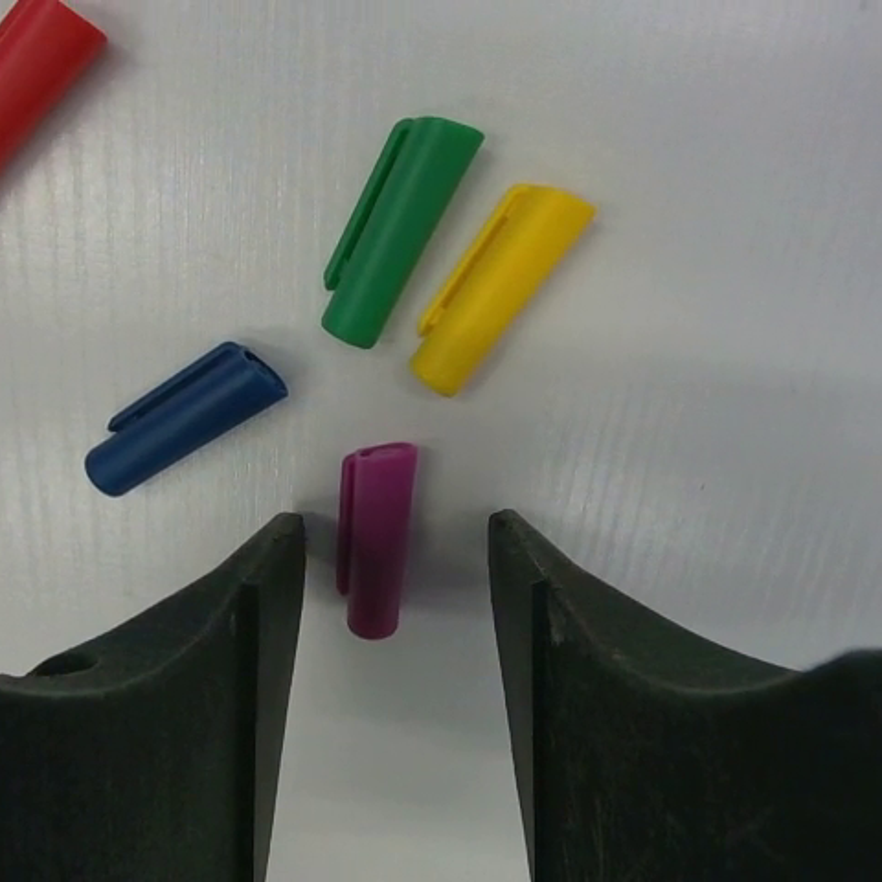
Prompt: Stitching this image onto the left end of a panorama, would the blue cap located at (x=223, y=390) sit nearer the stitch line than the far edge?
Response: no

Prompt: If this photo were rotated 90 degrees counterclockwise, would the blue cap located at (x=223, y=390) end up above or below the purple cap located at (x=377, y=473)?
Response: below

Prompt: Someone meant to say 'the left one' of the red cap located at (x=43, y=45) and the purple cap located at (x=377, y=473), as the camera sees them, but said 'the right one' by mistake. Which did they intend, the red cap located at (x=43, y=45) or the purple cap located at (x=377, y=473)?
Response: the red cap

Prompt: With a barrier placed midway between the yellow cap located at (x=531, y=228) and the red cap located at (x=43, y=45), which side of it in the image, right or left, would the arm reach to grab the red cap located at (x=43, y=45)?
Response: left

Prompt: To drag a selection box from the center of the purple cap located at (x=377, y=473) to the center of the yellow cap located at (x=531, y=228) in top-origin pixel coordinates, would the y displacement be positive or negative?
Response: negative

